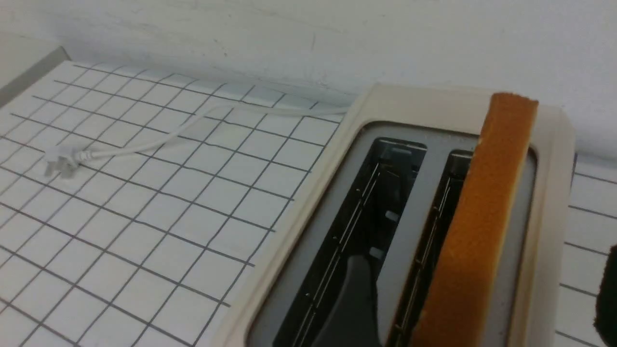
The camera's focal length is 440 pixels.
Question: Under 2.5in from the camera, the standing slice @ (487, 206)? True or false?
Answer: False.

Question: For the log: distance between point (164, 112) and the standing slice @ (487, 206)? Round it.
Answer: 22in.

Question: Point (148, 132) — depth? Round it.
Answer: 23in.

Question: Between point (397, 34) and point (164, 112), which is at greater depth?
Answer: Point (164, 112).

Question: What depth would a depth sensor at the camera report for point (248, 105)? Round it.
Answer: 22in.

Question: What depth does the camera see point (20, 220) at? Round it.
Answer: 20in.

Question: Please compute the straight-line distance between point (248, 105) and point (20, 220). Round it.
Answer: 12in.

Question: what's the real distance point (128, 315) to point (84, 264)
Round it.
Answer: 4in.

